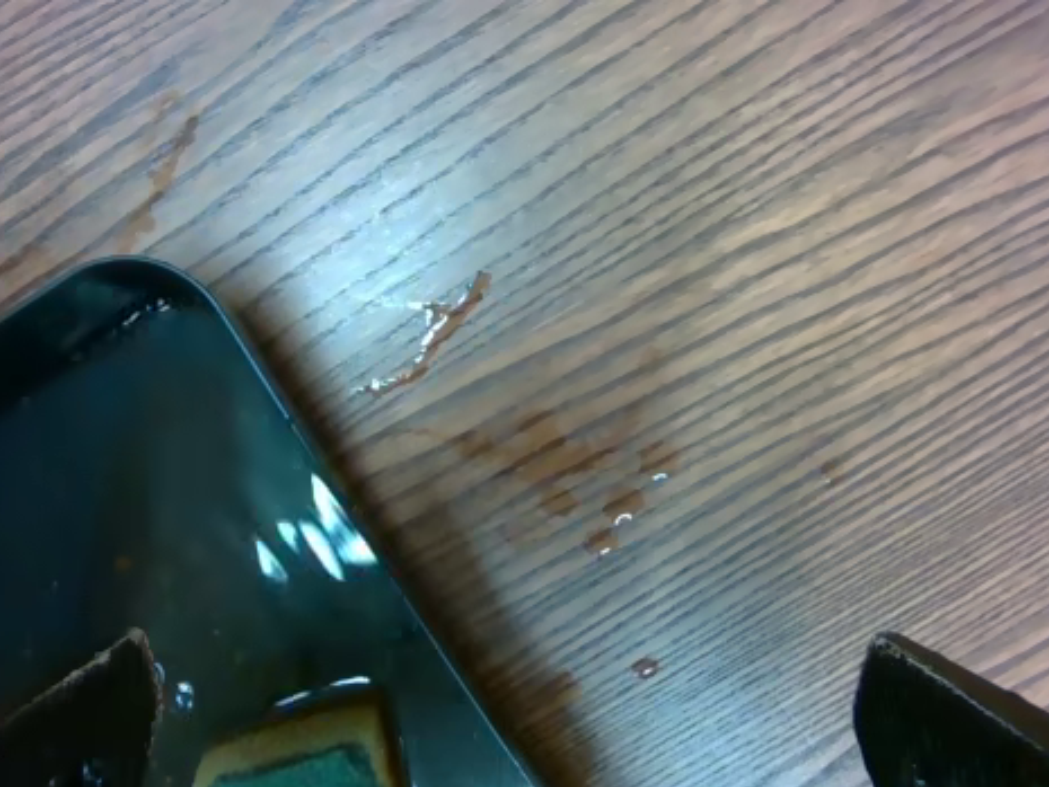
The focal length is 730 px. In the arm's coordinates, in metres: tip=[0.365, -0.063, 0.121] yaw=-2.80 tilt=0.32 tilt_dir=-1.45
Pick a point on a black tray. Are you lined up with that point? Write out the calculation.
Black tray: at (75, 492)
Going straight down, the gripper lands at: (473, 472)
Gap right in the image: about -0.116 m
Gap up in the image: about -0.004 m
Image right, in the arm's axes = (cos(yaw), sin(yaw)) = (cos(-2.80), sin(-2.80)) = (-0.942, -0.335)
Image up, in the arm's axes = (-sin(yaw), cos(yaw)) = (0.335, -0.942)
Move = gap right * image right + gap up * image up = -0.116 * (-0.942, -0.335) + (-0.004) * (0.335, -0.942) = (0.108, 0.043) m
New position = tip + move = (0.365, -0.063) + (0.108, 0.043) = (0.473, -0.020) m
Length of the move = sqrt(0.108^2 + 0.043^2) = 0.116 m
Lined up (within 0.02 m)? 0.116 >= 0.02, so no
